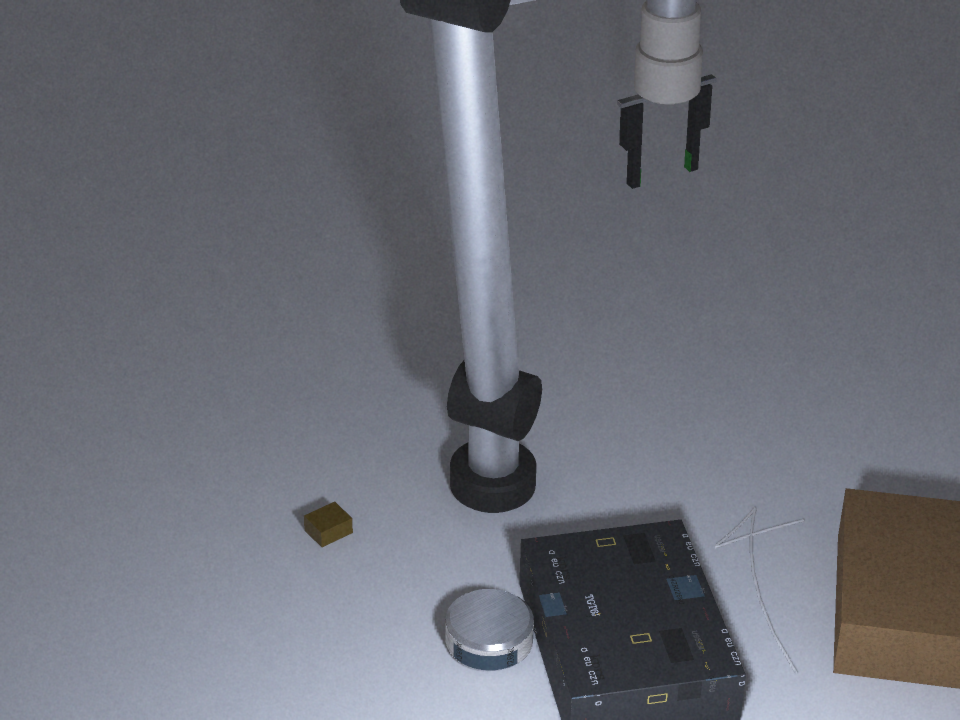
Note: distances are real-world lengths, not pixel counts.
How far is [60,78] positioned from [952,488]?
1.386 meters

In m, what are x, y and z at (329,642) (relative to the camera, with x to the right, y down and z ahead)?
(-0.146, 0.274, 2.002)

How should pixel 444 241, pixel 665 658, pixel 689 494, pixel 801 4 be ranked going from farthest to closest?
pixel 801 4, pixel 444 241, pixel 689 494, pixel 665 658

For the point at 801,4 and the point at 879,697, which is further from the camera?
the point at 801,4

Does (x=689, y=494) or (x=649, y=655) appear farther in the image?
(x=689, y=494)

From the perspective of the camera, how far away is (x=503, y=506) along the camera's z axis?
2147mm

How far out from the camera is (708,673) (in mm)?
1889

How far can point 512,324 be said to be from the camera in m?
2.025

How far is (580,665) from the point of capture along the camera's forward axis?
1.895 metres

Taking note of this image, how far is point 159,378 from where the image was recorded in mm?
2332

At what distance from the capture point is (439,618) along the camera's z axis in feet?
6.660

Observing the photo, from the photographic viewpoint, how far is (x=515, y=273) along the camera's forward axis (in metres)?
2.507

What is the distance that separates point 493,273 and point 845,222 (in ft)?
2.616

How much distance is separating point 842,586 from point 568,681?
29.5 cm

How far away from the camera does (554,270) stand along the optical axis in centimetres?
251.4

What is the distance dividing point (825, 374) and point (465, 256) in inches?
23.30

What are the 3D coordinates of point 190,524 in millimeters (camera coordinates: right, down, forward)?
(-300, 170, 2136)

